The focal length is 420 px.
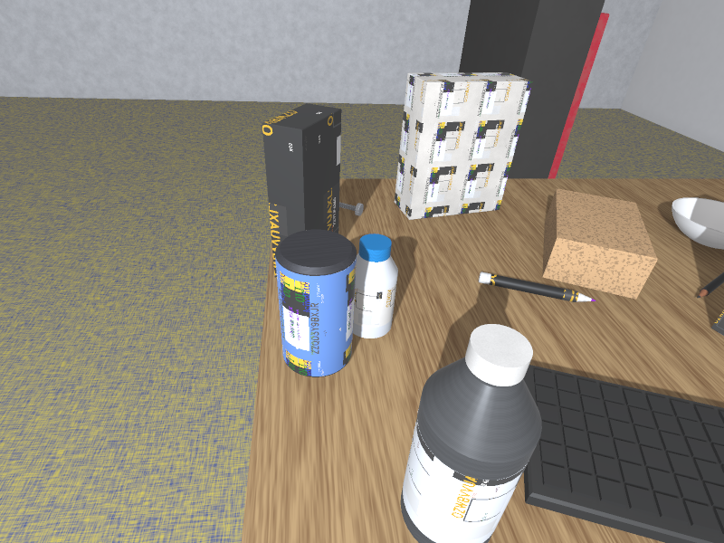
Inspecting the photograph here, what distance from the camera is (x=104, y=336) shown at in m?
1.295

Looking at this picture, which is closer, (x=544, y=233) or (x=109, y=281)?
(x=544, y=233)

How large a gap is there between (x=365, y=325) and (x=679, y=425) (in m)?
0.278

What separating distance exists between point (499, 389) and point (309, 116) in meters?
0.334

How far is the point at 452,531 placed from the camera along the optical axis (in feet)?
0.825

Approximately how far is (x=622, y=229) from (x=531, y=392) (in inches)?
11.40

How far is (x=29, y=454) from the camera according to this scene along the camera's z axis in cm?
97.6

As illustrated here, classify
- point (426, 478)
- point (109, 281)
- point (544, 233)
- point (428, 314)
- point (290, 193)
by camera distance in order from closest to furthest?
point (426, 478) < point (290, 193) < point (428, 314) < point (544, 233) < point (109, 281)

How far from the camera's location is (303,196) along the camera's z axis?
43.1 centimetres

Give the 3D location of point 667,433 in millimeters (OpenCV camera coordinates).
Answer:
(244, 129, 338)

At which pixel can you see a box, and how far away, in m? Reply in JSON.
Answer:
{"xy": [302, 170], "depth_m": 0.415}

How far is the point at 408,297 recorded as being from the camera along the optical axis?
1.614 feet

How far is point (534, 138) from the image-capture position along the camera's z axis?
180.7 cm

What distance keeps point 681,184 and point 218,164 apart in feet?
7.352

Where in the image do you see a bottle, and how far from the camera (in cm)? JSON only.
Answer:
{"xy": [471, 440], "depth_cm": 21.0}

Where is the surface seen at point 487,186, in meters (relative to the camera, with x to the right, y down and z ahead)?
(0.196, -0.132, 0.659)

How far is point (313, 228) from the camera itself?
473mm

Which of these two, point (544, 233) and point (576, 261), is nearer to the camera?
point (576, 261)

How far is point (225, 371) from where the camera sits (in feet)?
3.958
